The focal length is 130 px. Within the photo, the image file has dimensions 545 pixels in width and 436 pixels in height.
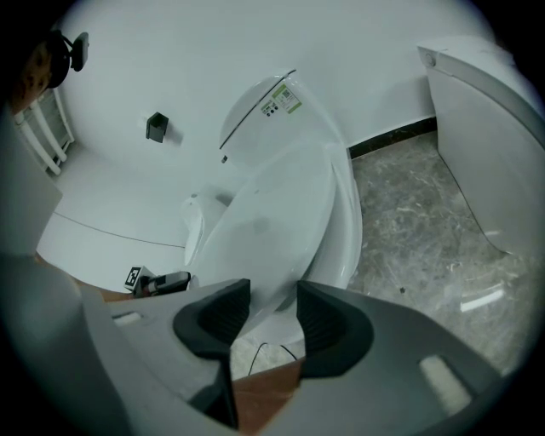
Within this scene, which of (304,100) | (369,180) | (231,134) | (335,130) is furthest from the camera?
(369,180)

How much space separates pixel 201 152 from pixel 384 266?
1.303m

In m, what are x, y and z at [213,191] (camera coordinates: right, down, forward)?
(-0.664, -0.277, 1.318)

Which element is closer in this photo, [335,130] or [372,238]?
[335,130]

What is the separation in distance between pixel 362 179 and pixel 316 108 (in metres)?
0.527

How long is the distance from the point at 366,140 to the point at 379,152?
10.9 cm

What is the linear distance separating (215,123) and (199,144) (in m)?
0.237

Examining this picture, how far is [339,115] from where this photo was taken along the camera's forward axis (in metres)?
0.519

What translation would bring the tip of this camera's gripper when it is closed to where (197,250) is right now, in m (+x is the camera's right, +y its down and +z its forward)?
(-0.580, 0.212, 0.787)

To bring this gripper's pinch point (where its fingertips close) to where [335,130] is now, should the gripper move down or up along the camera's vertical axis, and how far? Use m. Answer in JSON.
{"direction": "up", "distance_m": 0.295}

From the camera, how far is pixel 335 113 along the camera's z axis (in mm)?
515

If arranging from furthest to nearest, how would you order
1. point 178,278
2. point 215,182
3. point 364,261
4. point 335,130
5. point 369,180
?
point 215,182 → point 369,180 → point 364,261 → point 335,130 → point 178,278

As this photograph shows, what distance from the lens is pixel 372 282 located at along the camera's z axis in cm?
41.6

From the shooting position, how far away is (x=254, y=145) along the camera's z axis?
42.3 cm

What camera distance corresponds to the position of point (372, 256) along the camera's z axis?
0.457m

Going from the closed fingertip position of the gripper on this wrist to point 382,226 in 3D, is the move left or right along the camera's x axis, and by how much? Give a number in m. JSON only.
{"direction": "right", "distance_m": 0.488}

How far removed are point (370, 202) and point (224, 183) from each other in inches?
46.34

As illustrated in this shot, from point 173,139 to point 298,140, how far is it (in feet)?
3.217

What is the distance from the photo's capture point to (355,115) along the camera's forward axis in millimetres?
495

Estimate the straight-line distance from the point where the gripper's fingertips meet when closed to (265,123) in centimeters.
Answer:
42.9

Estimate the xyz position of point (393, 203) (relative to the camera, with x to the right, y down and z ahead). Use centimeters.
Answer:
(55.1, -5.8, 46.5)

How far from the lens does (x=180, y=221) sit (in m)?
1.535

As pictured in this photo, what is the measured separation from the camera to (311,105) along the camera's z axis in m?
0.272

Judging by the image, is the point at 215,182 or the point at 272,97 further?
the point at 215,182

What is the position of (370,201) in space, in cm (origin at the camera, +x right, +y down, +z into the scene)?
(48.0, -7.6, 55.7)

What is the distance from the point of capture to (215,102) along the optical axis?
0.531 m

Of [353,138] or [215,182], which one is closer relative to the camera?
[353,138]
